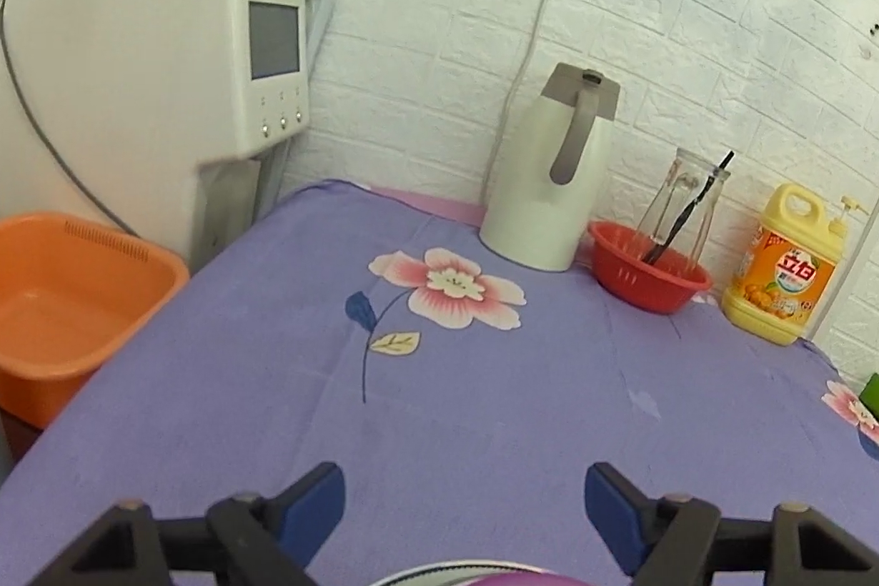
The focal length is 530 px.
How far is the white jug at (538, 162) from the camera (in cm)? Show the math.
Physical span ~ 13.5 cm
Edge pixels: (500, 152), (604, 180)
Span in pixels = sqrt((604 - 500)**2 + (180 - 152)**2) = 108 px
Depth = focal length * physical span / span in pixels = 530 * 13.5 / 108 = 66.2 cm
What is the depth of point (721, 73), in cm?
67.1
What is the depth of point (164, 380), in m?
0.29
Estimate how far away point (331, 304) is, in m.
0.44
